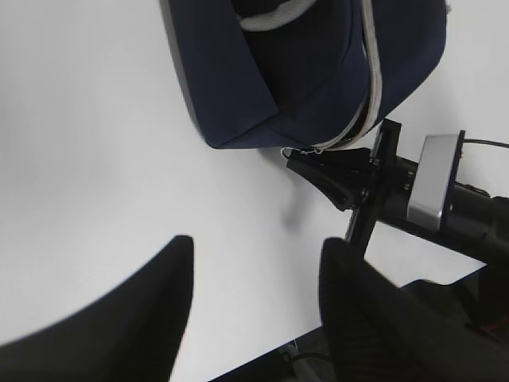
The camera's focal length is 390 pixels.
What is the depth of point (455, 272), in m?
0.531
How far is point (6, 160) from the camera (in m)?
0.330
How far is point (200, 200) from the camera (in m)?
0.397
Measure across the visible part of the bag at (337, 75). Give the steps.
True span ≈ 21.7 cm
Opposite edges: (184, 75), (428, 75)
Apparent span = 428 - 184 = 244 px
